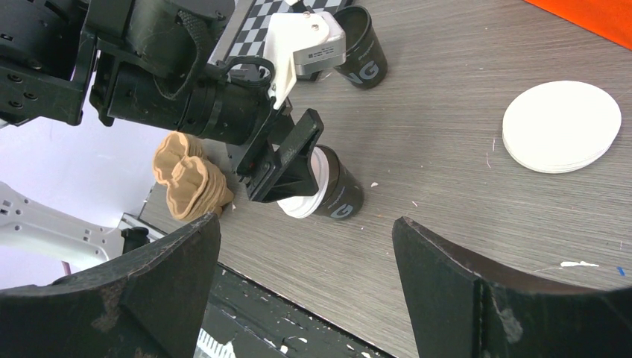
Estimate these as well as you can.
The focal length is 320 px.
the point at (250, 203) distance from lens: 577 millimetres.
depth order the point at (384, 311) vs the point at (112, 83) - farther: The point at (384, 311).
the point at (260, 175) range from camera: 289 millimetres.
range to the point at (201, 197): 539 millimetres.
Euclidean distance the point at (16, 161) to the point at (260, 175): 663 millimetres.
